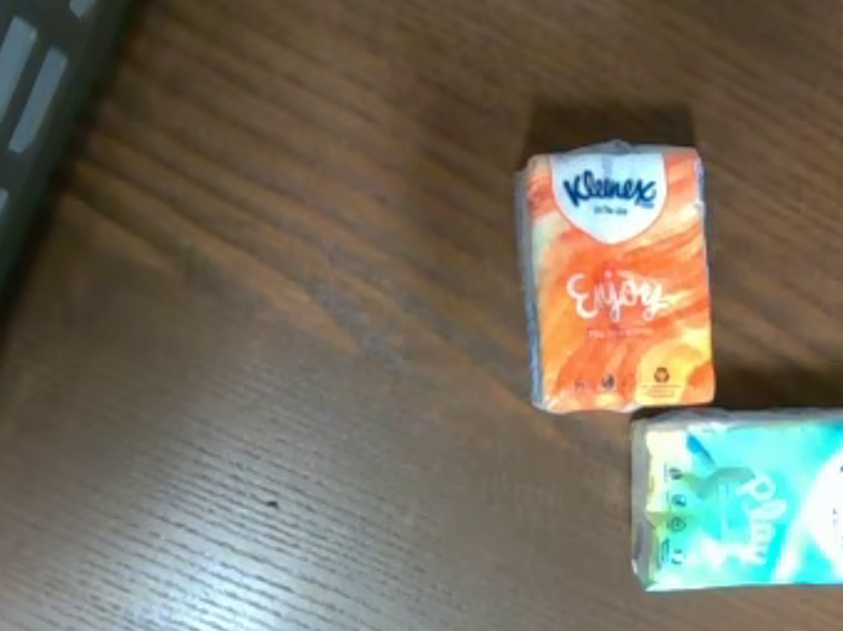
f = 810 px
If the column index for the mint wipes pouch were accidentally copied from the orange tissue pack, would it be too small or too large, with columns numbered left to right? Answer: Too small.
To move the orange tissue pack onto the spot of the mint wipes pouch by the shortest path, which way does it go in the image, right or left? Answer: Right.
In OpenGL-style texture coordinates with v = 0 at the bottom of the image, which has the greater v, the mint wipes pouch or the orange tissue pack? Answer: The orange tissue pack.
